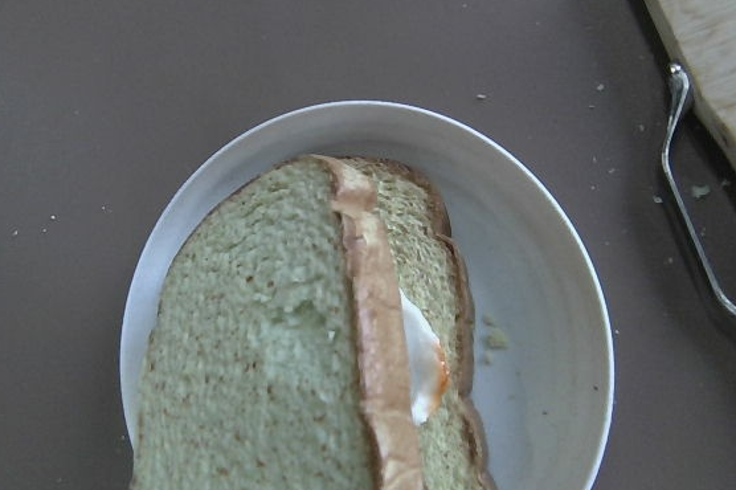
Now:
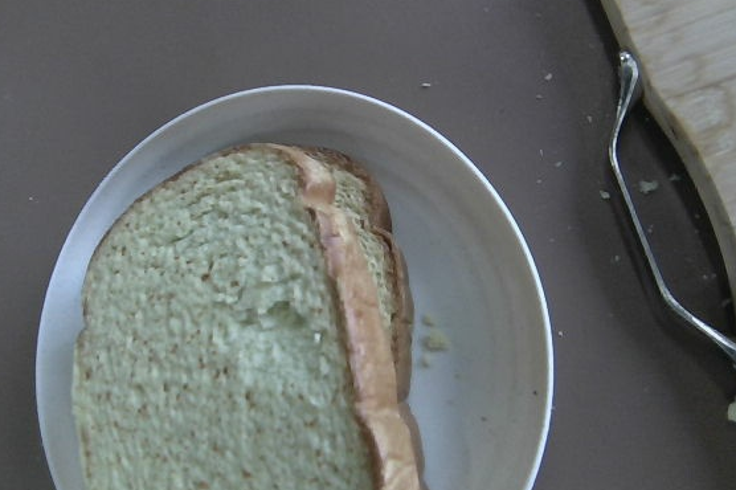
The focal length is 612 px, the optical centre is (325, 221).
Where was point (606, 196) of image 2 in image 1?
[659, 201]
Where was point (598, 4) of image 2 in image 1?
[648, 17]
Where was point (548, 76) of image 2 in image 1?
[600, 86]
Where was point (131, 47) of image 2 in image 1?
[195, 64]
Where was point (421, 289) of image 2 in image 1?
[481, 291]
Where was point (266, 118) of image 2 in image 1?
[330, 132]
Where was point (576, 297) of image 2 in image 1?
[631, 297]
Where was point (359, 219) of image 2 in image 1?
[422, 226]
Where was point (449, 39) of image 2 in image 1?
[502, 52]
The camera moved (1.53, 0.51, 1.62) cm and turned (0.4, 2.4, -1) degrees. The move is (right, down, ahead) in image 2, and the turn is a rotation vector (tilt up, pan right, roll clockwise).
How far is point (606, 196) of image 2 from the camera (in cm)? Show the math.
Match in image 1: (659, 201)
Lens distortion: small
With the camera's turn undone = (659, 201) rotated by (-0.4, -2.4, 1) degrees = (627, 211)
Disparity in x = 627 - 606 = 21 px
Pixels from centre = 627 - 325 = 302 px
Depth = (focal length * move right - pixels from centre * move ahead) / disparity = (612 * 1.53 - 302 * 1.62) / 21 = (936.36 - 489.24) / 21 = 447.12 / 21 = 21.3 cm
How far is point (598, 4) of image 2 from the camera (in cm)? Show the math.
Match in image 1: (648, 17)
Lens distortion: small
With the camera's turn undone = (648, 17) rotated by (-0.4, -2.4, 1) degrees = (619, 31)
Disparity in y = 31 - 4 = 27 px
Pixels from centre = 31 - 221 = -190 px
Depth = (focal length * move down - pixels from centre * move ahead) / disparity = (612 * 0.51 - (-190) * 1.62) / 27 = (312.12 - (-307.8)) / 27 = 619.92 / 27 = 23.0 cm
